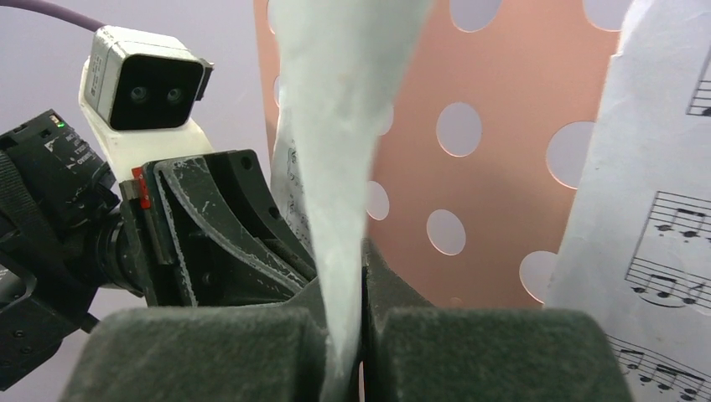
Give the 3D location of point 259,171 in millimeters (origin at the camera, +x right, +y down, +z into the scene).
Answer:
(-59, -21, 209)

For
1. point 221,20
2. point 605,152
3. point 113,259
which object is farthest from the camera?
point 221,20

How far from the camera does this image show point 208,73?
195 millimetres

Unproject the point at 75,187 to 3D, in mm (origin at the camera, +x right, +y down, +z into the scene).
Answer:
(-168, -12, 210)

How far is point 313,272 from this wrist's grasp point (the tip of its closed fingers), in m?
0.042

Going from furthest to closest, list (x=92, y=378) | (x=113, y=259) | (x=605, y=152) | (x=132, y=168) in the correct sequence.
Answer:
(x=113, y=259)
(x=132, y=168)
(x=605, y=152)
(x=92, y=378)

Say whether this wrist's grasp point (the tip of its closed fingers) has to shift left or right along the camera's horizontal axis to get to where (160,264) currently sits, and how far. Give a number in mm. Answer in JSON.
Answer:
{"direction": "left", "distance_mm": 95}

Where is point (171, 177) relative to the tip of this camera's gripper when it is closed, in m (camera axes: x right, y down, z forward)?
(-0.083, -0.028, 0.011)

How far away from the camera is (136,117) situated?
0.178m

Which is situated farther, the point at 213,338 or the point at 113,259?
the point at 113,259

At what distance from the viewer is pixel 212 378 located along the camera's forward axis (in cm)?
3.0

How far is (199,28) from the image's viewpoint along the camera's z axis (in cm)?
48.1

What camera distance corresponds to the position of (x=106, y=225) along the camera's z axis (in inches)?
8.37

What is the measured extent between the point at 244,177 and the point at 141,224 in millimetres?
54

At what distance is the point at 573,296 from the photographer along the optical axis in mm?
108

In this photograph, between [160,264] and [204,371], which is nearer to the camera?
[204,371]

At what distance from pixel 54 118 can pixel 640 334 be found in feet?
0.964

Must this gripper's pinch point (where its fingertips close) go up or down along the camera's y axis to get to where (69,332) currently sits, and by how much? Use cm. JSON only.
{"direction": "down", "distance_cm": 6.5}

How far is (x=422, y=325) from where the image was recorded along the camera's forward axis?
1.30 inches

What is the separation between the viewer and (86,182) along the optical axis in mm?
215

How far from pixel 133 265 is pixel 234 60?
0.389 meters

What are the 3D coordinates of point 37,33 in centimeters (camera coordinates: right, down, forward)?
(-38.8, -20.8, 43.0)

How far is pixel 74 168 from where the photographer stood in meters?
0.210

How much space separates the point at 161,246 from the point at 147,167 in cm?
3.6

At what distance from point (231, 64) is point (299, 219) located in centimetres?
37.1

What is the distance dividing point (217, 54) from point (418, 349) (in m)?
0.552

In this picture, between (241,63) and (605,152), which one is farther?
(241,63)
